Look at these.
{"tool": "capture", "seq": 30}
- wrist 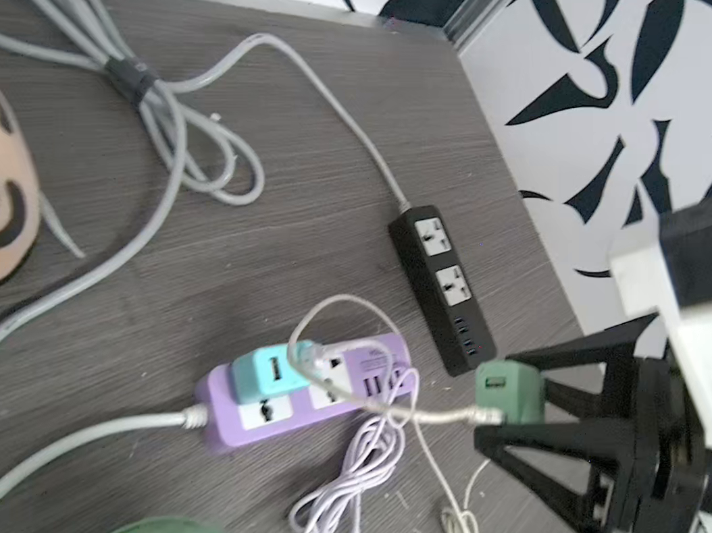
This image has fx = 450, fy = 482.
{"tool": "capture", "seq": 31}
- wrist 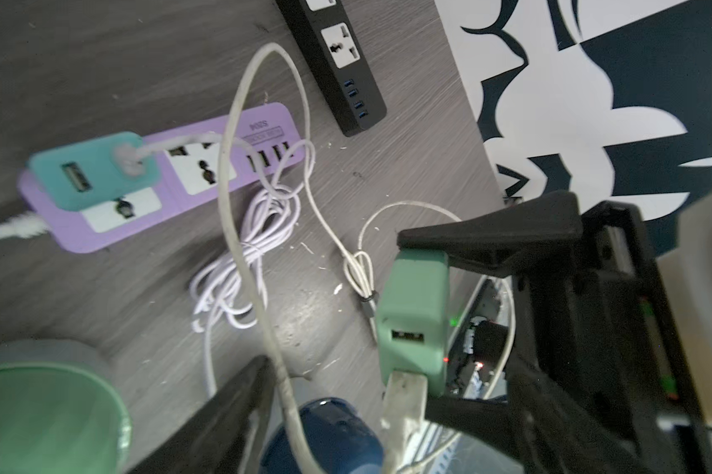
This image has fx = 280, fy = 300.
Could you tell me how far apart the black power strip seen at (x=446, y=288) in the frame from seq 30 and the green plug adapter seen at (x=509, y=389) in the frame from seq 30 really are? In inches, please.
8.4 inches
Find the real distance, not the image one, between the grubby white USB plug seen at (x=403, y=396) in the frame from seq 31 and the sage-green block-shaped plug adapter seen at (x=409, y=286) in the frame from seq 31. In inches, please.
1.3 inches
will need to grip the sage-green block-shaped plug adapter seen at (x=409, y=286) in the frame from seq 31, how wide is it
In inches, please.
1.0 inches
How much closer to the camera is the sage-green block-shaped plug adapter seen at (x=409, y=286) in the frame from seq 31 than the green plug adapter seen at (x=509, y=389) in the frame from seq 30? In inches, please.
5.4 inches
